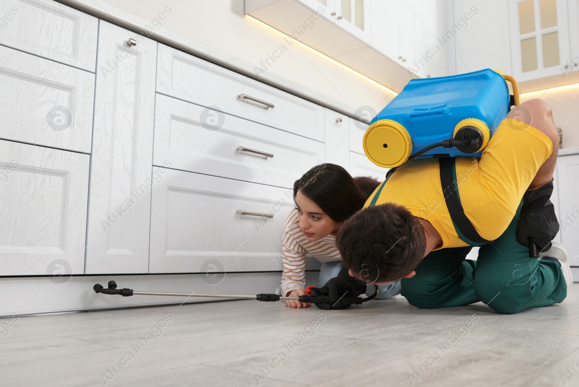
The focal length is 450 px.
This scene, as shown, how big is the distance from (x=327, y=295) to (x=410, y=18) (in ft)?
8.57

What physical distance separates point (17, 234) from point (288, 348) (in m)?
0.74

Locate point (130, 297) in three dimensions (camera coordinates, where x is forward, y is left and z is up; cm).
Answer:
(128, 46, -30)

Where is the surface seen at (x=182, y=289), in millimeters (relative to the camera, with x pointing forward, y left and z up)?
(1416, 339, -303)

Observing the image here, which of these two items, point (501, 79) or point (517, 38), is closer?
point (501, 79)

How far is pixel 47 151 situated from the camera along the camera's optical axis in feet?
3.66

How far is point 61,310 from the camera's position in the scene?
3.74 ft

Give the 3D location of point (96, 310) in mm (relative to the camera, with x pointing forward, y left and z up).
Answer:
(1202, 518, -313)

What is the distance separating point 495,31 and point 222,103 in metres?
2.85

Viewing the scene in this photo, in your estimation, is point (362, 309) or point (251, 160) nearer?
point (362, 309)

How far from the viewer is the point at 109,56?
126 cm

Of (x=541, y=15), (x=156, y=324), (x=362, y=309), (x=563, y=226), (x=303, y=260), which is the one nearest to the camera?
(x=156, y=324)

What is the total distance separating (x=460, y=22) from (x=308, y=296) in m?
3.29

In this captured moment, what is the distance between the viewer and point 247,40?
7.66ft

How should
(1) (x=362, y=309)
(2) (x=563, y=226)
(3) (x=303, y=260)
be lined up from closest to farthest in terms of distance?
(1) (x=362, y=309), (3) (x=303, y=260), (2) (x=563, y=226)

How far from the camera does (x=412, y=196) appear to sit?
1.05m

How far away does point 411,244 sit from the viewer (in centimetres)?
98

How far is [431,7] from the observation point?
142 inches

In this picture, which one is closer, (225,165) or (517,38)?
(225,165)

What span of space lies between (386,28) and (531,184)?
1.98m

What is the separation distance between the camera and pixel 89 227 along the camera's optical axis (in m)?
1.18

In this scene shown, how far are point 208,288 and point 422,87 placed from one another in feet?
2.98

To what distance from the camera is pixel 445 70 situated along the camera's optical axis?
12.7ft
